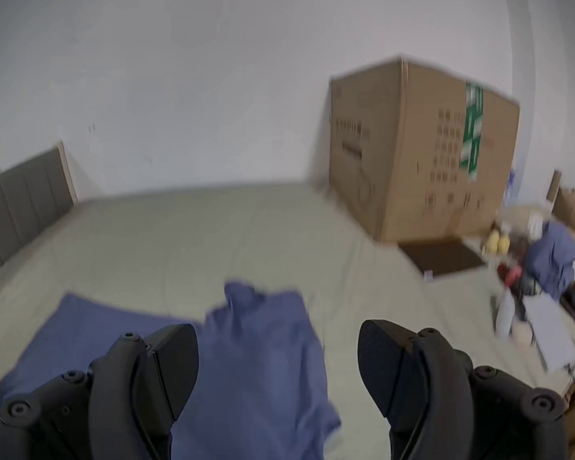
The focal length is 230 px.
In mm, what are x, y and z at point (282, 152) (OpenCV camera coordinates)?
(-22, -376, 1084)

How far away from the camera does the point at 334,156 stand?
898 mm

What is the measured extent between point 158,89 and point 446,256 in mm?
1318

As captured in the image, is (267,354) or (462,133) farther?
(462,133)

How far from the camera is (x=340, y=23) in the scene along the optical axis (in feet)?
2.57

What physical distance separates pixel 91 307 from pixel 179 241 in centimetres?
32.8

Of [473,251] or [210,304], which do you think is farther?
[473,251]

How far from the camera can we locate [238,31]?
29.83 inches

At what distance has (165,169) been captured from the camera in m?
1.02

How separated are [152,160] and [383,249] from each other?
42.87 inches

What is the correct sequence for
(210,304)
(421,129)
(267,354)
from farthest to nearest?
(421,129)
(210,304)
(267,354)

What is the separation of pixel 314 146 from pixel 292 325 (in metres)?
0.91

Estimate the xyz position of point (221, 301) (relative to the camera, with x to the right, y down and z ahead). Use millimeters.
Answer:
(-138, 152, 462)

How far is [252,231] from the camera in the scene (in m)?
0.72

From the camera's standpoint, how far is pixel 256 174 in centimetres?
111.9

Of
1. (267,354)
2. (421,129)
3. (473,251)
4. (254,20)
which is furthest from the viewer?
(254,20)

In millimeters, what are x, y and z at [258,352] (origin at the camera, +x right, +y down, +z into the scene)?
(-49, 212, 362)

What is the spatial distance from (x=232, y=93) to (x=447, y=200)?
3.162 feet

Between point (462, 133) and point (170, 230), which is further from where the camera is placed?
point (170, 230)

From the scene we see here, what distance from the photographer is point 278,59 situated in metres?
0.85

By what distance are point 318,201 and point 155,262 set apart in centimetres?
63.8

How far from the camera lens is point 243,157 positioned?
3.494 feet

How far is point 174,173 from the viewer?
104.0 centimetres
